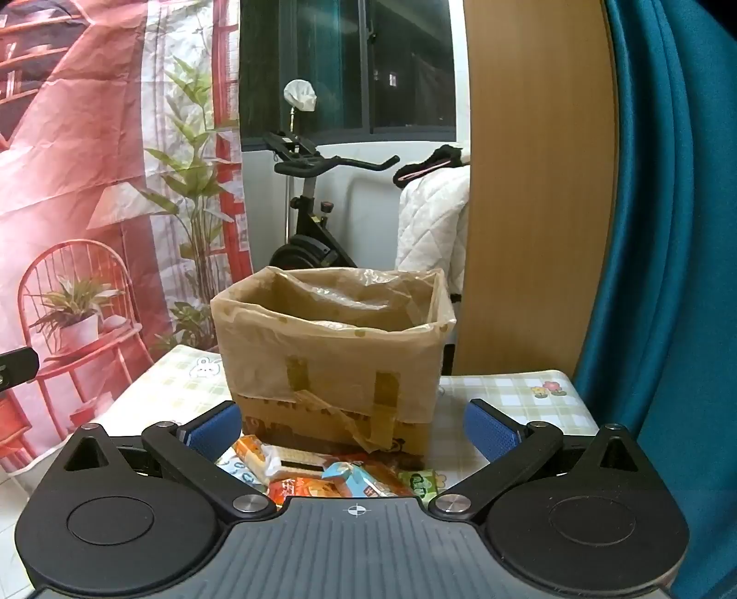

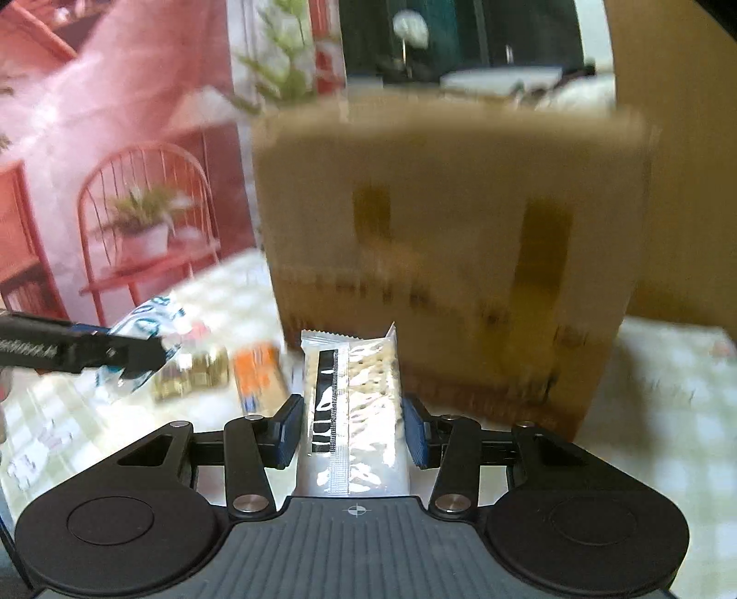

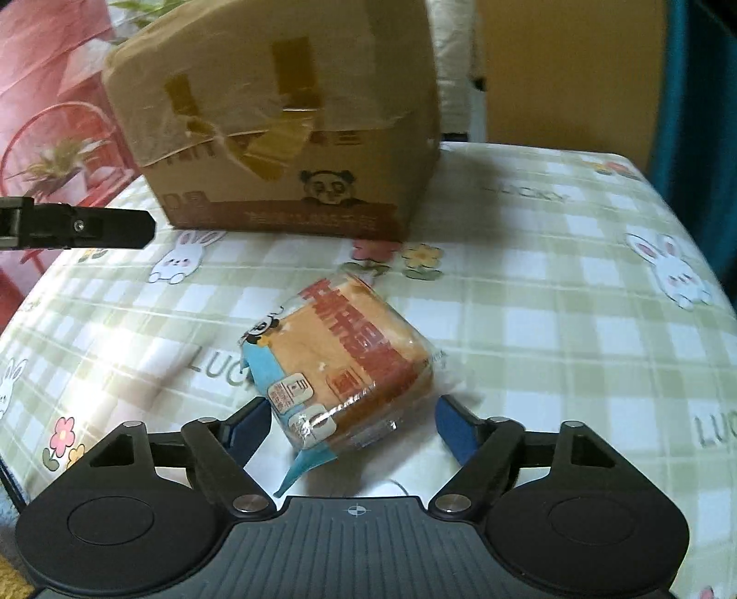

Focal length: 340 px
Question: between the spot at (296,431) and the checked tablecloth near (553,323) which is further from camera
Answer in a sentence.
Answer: The checked tablecloth near (553,323) lies farther out.

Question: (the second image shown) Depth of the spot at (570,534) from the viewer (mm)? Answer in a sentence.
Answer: It's 42 millimeters away.

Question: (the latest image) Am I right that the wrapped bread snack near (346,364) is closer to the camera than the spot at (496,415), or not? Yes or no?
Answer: yes

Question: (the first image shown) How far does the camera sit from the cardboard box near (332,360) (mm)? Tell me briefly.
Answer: Roughly 389 millimeters from the viewpoint.

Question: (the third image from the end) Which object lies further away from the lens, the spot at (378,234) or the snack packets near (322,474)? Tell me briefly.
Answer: Looks like the spot at (378,234).

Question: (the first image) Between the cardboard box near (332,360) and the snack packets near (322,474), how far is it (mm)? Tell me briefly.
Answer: About 150 millimeters.

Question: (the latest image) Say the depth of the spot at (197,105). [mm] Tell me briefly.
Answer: Maybe 230 millimeters.

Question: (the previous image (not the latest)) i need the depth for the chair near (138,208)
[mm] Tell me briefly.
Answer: About 769 millimeters from the camera.

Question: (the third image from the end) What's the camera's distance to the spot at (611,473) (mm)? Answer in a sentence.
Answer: I'd say 54 millimeters.

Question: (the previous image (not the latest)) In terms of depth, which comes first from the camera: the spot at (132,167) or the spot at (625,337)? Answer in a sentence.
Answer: The spot at (625,337) is nearer.

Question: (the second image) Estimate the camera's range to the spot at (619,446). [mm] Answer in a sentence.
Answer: I'd estimate 207 millimeters.

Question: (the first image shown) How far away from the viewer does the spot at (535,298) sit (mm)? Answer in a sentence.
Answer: Its depth is about 669 millimeters.

